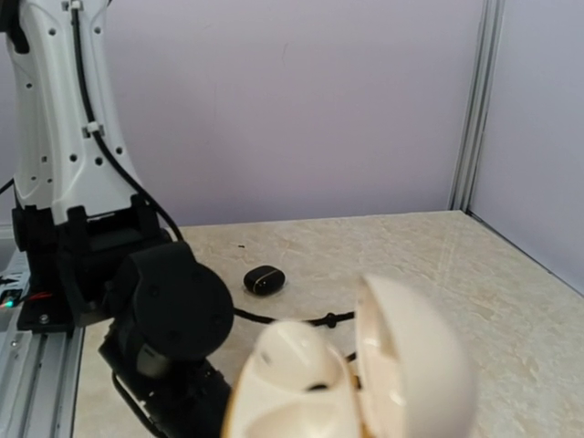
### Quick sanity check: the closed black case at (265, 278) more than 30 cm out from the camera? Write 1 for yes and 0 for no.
1

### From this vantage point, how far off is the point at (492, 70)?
Around 86 cm.

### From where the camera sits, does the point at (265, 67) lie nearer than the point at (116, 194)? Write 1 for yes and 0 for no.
0

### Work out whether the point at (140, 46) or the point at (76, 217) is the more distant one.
The point at (140, 46).

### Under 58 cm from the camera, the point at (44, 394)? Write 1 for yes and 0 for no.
1

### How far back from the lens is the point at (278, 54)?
Around 76 cm.

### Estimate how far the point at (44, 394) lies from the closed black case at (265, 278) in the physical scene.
Around 30 cm.

